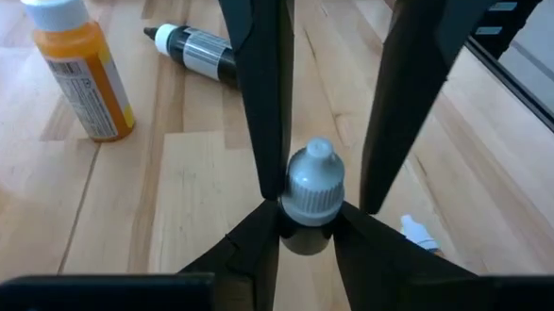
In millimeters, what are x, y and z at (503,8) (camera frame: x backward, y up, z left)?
(-480, 232, -359)

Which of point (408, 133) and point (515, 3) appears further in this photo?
point (515, 3)

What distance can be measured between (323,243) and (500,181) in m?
0.190

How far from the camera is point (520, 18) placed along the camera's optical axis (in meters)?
0.494

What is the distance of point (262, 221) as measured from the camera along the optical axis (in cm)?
8.5

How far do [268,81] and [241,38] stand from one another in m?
0.011

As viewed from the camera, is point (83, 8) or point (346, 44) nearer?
point (83, 8)

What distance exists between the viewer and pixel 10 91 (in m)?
0.248

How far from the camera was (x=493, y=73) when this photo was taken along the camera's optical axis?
0.310 m

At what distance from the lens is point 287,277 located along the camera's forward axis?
163 millimetres

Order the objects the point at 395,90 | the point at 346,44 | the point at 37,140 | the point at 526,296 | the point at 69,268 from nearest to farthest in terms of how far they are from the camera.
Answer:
1. the point at 526,296
2. the point at 395,90
3. the point at 69,268
4. the point at 37,140
5. the point at 346,44

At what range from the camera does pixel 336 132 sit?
9.42 inches

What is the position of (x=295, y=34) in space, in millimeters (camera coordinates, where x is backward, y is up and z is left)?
(-337, 133, -21)

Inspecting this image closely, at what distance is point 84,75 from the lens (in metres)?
0.180

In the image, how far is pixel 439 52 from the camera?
62mm

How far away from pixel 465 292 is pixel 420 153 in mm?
207

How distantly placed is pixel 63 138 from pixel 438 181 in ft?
0.881

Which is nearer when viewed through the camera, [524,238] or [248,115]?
[248,115]

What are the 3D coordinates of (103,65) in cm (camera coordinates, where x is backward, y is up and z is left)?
(-18.5, 5.5, 10.5)

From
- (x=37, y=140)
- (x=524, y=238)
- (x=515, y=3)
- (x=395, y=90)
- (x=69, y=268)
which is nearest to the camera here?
(x=395, y=90)

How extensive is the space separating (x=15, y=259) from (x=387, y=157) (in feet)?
0.642

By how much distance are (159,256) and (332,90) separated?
194 mm

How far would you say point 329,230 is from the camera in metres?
0.090
